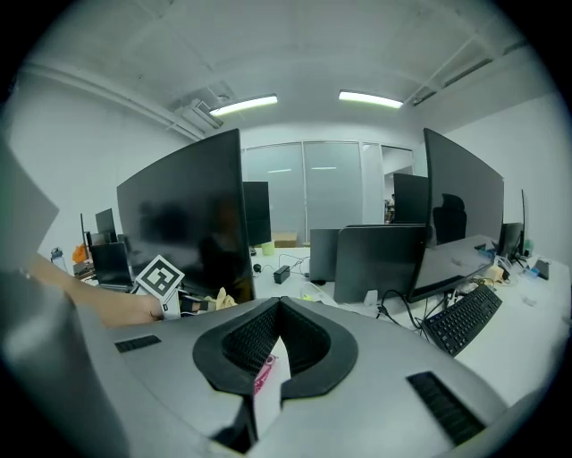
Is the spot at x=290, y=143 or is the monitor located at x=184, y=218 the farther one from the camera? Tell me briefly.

The spot at x=290, y=143 is further away.

